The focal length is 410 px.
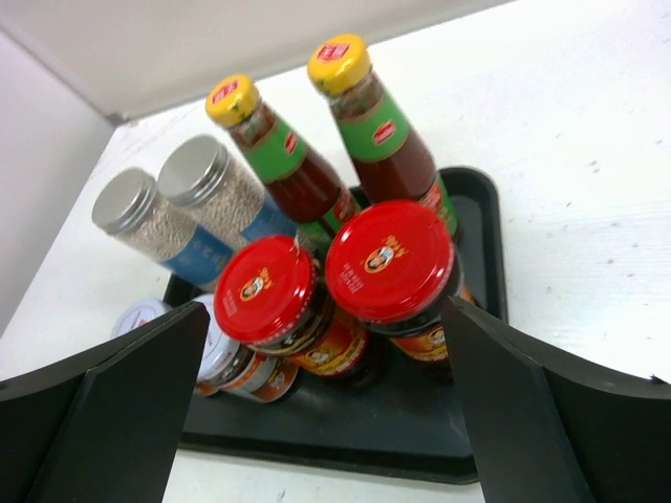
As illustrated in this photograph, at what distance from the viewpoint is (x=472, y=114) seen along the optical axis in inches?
15.76

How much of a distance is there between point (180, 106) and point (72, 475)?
2.550 ft

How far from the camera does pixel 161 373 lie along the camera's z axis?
0.111 meters

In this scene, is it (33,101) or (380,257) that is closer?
(380,257)

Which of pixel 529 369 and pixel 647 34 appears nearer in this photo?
pixel 529 369

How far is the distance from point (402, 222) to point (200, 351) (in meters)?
0.115

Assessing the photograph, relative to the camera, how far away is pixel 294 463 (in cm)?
29.6

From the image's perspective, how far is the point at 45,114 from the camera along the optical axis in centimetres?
73.8

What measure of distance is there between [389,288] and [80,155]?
0.820m

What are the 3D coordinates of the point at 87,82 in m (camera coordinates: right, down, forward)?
(-0.466, -0.323, 0.759)

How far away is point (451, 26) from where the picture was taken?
1.569 feet

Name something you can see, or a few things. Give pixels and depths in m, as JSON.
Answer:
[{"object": "red-lidded jars", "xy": [390, 264], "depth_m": 0.200}]

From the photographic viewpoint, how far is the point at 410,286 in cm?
18.9

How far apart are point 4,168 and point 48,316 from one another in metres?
0.295

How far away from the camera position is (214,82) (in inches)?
27.43

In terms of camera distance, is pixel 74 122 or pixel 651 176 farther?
pixel 74 122

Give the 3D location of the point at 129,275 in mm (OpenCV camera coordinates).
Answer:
(-269, 26, 530)

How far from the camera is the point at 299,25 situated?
568mm
